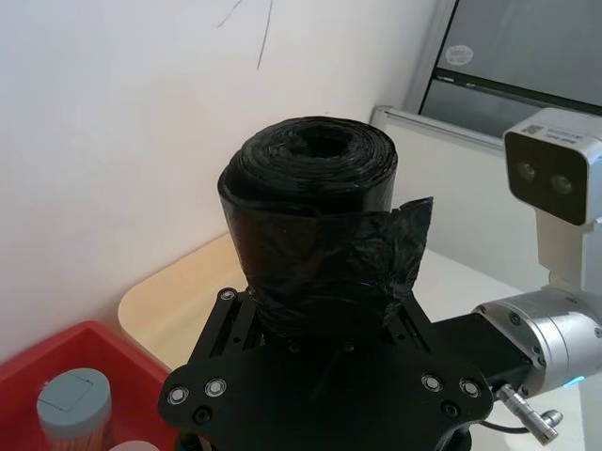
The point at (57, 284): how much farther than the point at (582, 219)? Around 7.2 inches
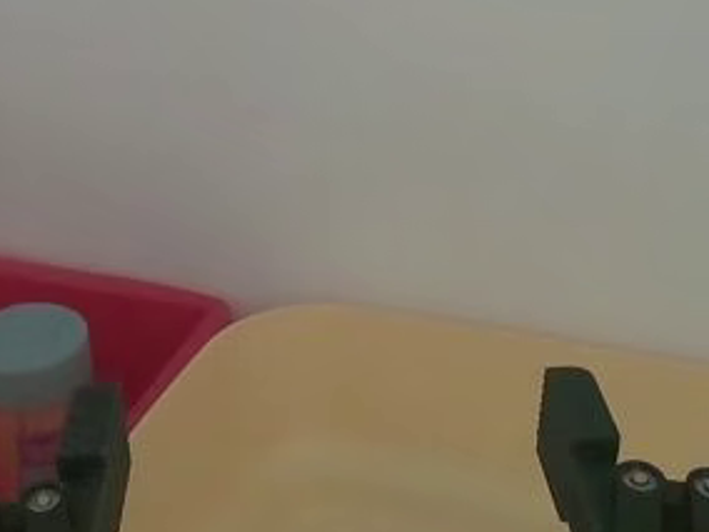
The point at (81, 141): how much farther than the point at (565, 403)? Around 11.6 inches
